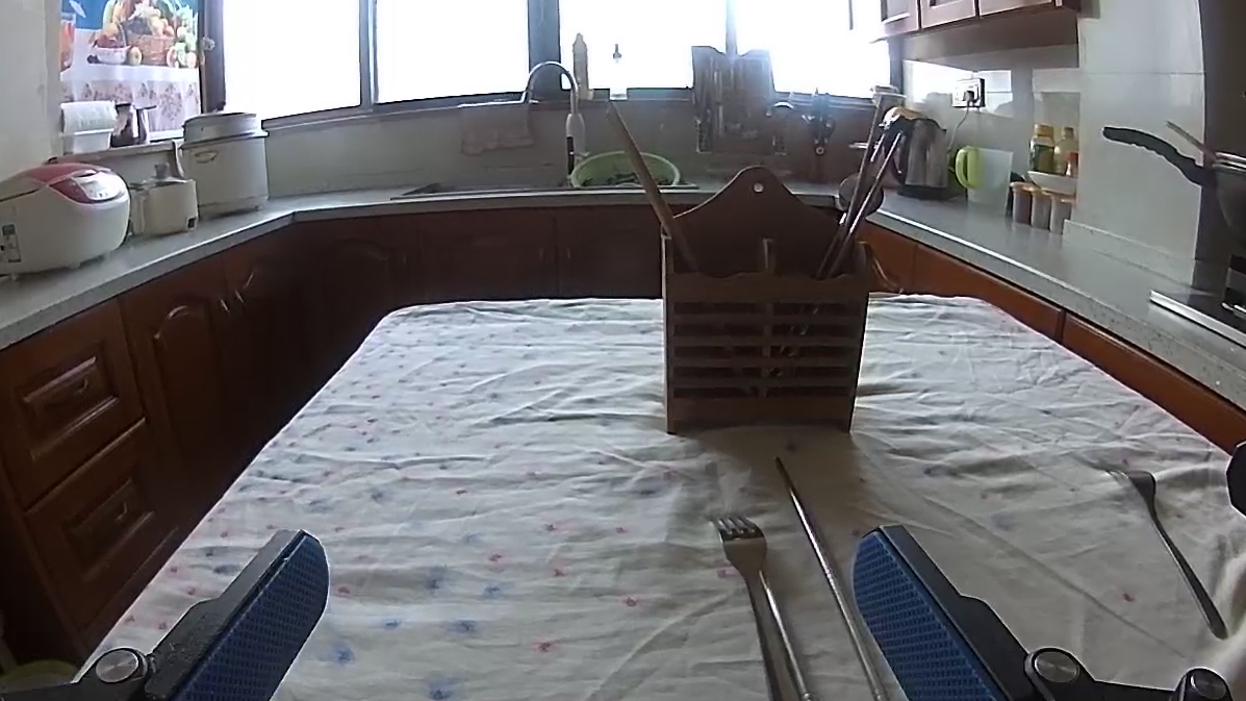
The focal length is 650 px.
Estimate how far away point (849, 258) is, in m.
0.439
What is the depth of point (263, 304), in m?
1.440
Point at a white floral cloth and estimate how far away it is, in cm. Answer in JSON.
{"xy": [512, 601], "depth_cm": 29.1}
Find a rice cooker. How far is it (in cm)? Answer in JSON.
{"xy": [59, 216], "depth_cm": 90.8}
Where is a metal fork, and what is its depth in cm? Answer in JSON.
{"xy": [774, 637], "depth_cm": 25.8}
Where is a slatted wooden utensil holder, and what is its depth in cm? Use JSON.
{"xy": [762, 330], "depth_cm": 43.3}
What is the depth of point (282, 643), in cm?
8.6
